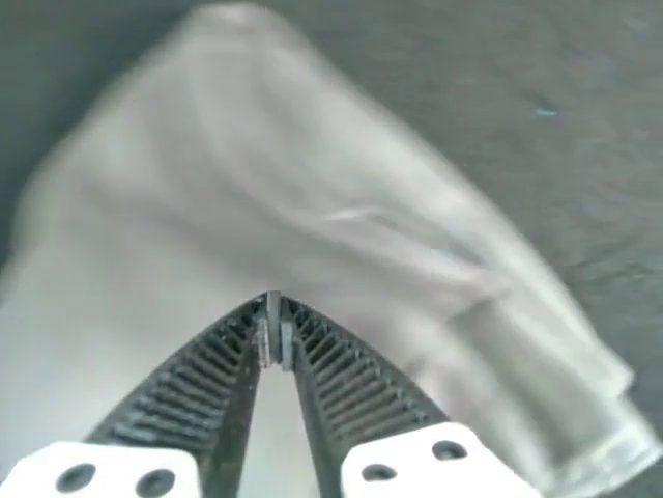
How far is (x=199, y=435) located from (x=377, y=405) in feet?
0.11

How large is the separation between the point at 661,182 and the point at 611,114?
2.5 cm

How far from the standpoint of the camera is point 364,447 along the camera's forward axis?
7.9cm

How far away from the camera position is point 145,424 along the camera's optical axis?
0.08m

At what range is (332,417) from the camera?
90mm

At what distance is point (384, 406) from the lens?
0.09m

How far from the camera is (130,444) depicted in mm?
80

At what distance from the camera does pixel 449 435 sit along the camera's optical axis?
0.266 ft

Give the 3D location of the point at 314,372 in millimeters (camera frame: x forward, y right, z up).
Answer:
(101, -1, -28)

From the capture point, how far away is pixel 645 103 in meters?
0.14

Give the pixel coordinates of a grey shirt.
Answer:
[310,206]

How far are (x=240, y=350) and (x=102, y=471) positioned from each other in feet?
0.14

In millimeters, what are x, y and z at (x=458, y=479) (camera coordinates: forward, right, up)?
(73, 21, -37)

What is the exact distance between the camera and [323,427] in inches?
3.47
